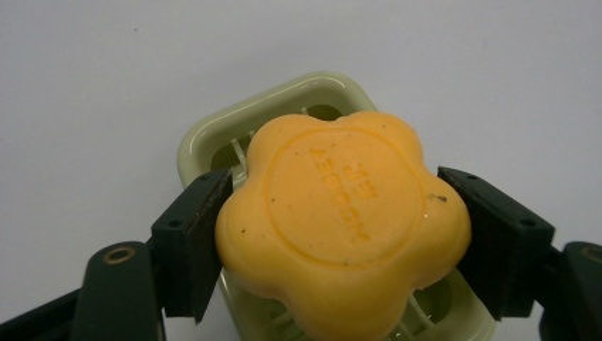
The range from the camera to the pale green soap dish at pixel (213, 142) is 133 mm.
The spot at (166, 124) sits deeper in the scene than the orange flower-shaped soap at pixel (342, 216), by 101 mm.
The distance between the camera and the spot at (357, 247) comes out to 63 mm.
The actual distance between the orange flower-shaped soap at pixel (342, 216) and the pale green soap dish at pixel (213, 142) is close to 85 mm.
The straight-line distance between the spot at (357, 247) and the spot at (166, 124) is 140 mm.
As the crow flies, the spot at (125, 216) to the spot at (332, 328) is 126 mm.
